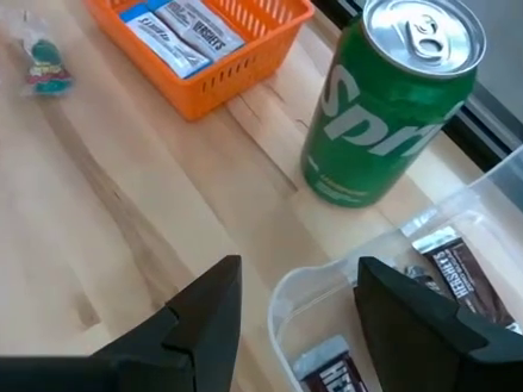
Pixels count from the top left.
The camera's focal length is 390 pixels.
[INFO] the green soda can at 399,82 forward distance from tips along the gripper's pointing direction: 7.1 cm
[INFO] Wrist-cam up/down from the gripper axis toward the green soda can at 399,82: up
[INFO] the green soda can at 399,82 left/right of gripper: right
